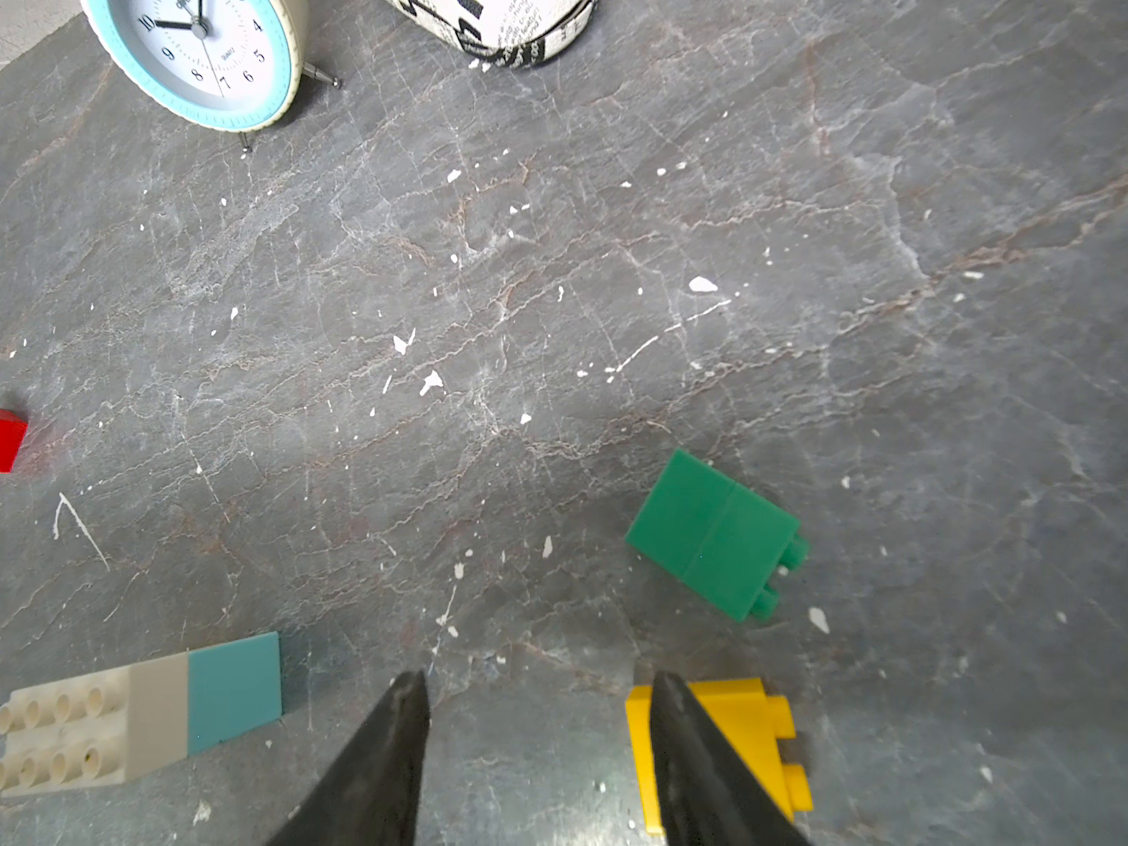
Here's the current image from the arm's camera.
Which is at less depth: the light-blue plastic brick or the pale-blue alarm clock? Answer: light-blue plastic brick
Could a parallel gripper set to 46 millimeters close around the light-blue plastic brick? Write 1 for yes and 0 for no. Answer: 1
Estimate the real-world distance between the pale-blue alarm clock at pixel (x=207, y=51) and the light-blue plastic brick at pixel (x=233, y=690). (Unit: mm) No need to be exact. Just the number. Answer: 264
